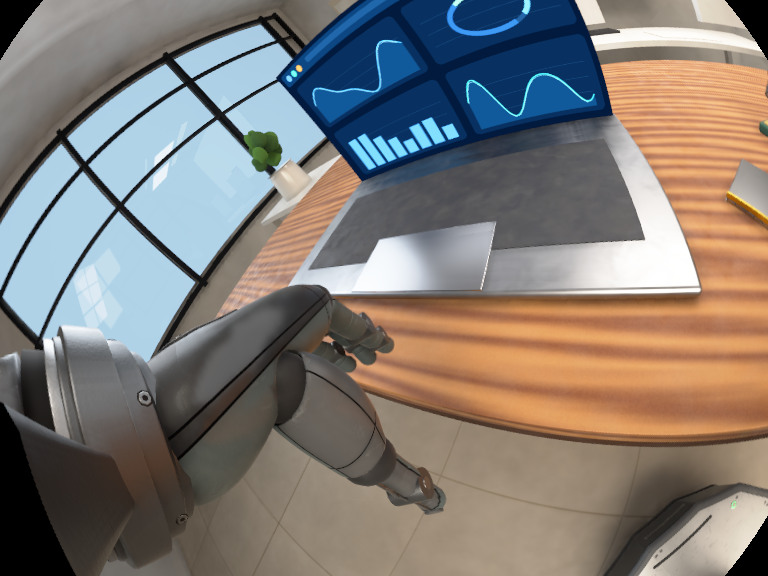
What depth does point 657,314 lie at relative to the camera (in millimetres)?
187

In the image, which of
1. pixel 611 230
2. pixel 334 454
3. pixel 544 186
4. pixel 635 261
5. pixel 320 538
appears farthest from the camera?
pixel 320 538

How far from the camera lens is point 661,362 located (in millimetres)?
161

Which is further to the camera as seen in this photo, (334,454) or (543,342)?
(543,342)

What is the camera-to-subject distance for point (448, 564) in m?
0.566

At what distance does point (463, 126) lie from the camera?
60.9 cm

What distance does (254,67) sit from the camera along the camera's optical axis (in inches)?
90.18

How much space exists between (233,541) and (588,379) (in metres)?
2.129

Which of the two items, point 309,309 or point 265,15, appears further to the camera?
point 265,15

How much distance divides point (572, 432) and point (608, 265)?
0.644ft

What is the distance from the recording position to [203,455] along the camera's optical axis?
0.143ft

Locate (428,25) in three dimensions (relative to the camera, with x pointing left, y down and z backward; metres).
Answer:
(-0.102, -0.602, -0.401)

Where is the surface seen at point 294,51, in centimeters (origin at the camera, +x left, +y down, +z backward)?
(125.6, -331.8, -259.2)

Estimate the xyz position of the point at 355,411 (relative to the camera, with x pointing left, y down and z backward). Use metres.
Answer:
(0.010, 0.043, -0.088)

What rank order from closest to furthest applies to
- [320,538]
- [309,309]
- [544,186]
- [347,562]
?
[309,309] < [544,186] < [347,562] < [320,538]

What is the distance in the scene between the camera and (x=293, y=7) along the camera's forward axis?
2.306 m

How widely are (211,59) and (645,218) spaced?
3857 mm

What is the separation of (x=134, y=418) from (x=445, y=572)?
1.134m

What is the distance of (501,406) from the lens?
252 mm

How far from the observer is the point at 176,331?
1932mm

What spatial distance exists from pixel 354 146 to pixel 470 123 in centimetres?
39.3

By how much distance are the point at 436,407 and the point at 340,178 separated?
1.187m
